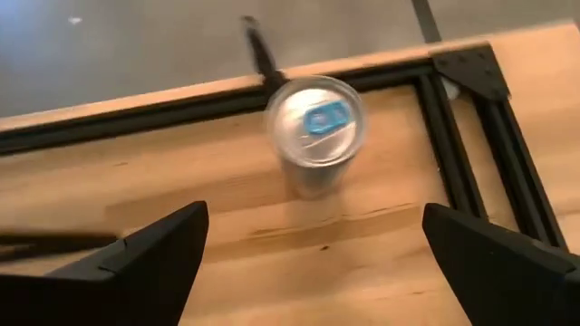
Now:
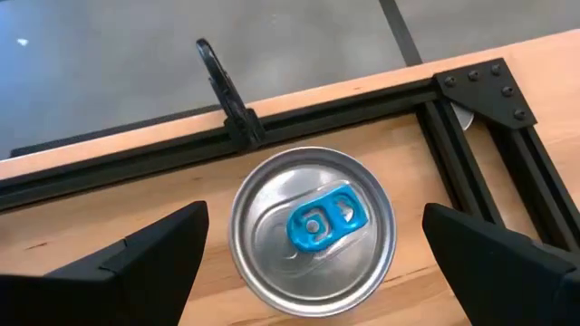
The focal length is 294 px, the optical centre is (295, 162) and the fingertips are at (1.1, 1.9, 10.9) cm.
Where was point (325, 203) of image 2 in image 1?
[326, 109]
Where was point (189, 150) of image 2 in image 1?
[231, 101]
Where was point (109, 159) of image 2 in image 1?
[169, 105]
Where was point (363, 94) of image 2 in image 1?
[371, 66]
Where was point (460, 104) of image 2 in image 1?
[450, 78]
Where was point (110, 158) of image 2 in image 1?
[169, 104]
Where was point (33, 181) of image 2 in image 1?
[107, 119]
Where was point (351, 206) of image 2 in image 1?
[342, 112]
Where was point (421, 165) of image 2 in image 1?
[414, 127]
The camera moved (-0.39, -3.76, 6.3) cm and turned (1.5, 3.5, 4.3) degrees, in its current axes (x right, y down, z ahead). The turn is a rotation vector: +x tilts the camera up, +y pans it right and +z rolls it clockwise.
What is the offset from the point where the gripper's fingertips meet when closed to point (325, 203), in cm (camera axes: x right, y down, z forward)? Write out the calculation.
In image 1: (326, 109)
Lens distortion: small
With the camera's turn undone = (326, 109) rotated by (-1.5, -3.5, -4.3) degrees = (304, 116)
Disparity in y = 116 - 203 = -87 px
Pixels from centre = 116 - 162 = -46 px
Depth = (focal length · move down - pixels from centre · move ahead) / disparity = (294 · (-3.76) - (-46) · 6.3) / (-87) = (-1105.44 - (-289.8)) / (-87) = -815.64 / (-87) = 9.4 cm
Right of the camera = (x - centre x) · depth / focal length = (325 - 295) · 9.4 / 294 = 1.0 cm
Down from the camera = (y - centre y) · depth / focal length = (203 - 162) · 9.4 / 294 = 1.3 cm
Offset = (right, down, depth) - fingertips = (1.0, 1.3, 9.4) - (1.1, 1.9, 10.9) = (-0.1, -0.6, -1.5) cm
Between the fingers? maybe
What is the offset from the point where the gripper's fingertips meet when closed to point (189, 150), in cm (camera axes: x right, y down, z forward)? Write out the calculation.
In image 1: (231, 101)
Lens distortion: small
With the camera's turn undone = (231, 101) rotated by (-1.5, -3.5, -4.3) degrees = (208, 114)
Disparity in y = 114 - 150 = -36 px
Pixels from centre = 114 - 162 = -48 px
Depth = (focal length · move down - pixels from centre · move ahead) / disparity = (294 · (-3.76) - (-48) · 6.3) / (-36) = (-1105.44 - (-302.4)) / (-36) = -803.04 / (-36) = 22.3 cm
Right of the camera = (x - centre x) · depth / focal length = (189 - 295) · 22.3 / 294 = -8.0 cm
Down from the camera = (y - centre y) · depth / focal length = (150 - 162) · 22.3 / 294 = -0.9 cm
Offset = (right, down, depth) - fingertips = (-8.0, -0.9, 22.3) - (1.1, 1.9, 10.9) = (-9.1, -2.8, 11.4) cm
Between the fingers? no
